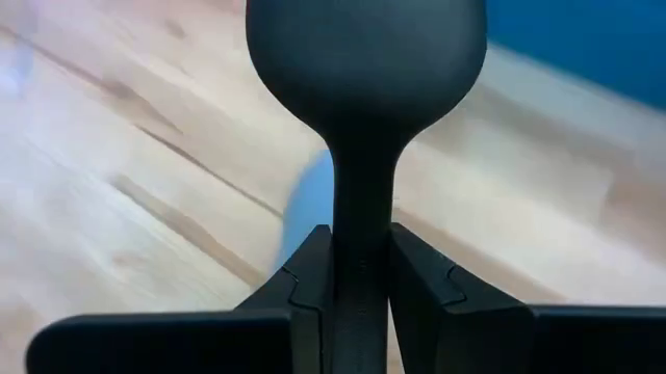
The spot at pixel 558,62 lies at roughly 21.6 cm from the camera.
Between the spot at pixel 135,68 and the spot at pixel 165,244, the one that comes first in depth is the spot at pixel 165,244.
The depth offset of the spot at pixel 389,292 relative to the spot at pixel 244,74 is -16.1 cm.
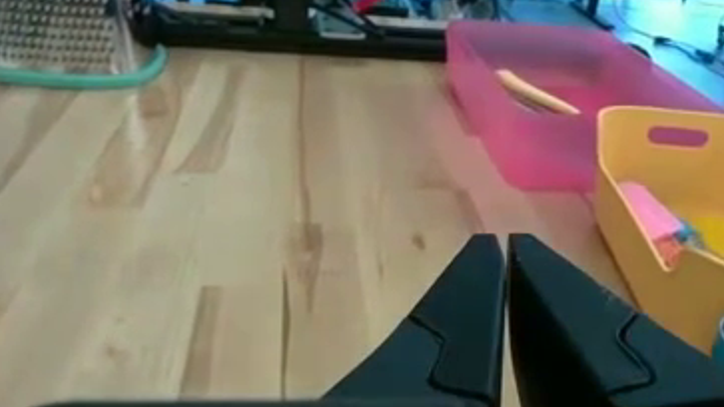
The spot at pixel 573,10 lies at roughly 424.0 cm from the camera.
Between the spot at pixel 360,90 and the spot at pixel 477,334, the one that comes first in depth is the spot at pixel 477,334.
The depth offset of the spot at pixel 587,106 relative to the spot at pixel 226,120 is 9.3 cm.
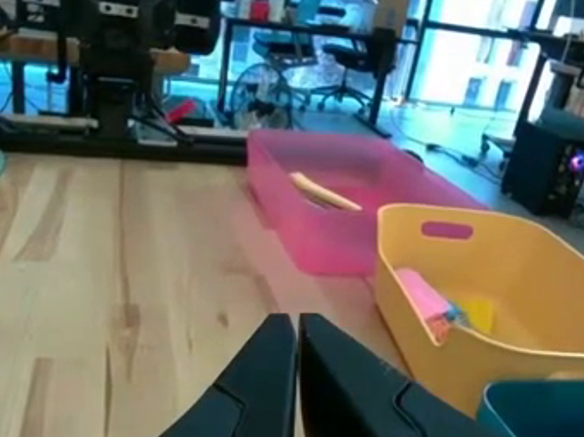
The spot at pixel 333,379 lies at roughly 8.0 cm from the camera.
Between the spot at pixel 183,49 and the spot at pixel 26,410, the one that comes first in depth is the spot at pixel 26,410.
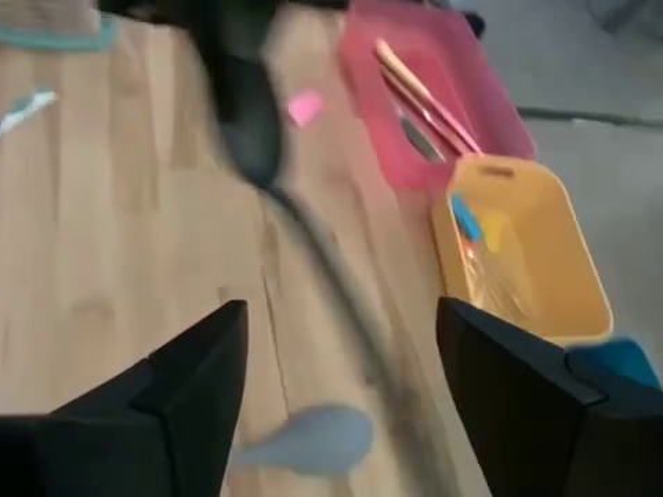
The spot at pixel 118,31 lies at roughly 49.8 cm from the camera.
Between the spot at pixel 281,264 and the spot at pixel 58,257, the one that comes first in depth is the spot at pixel 58,257.
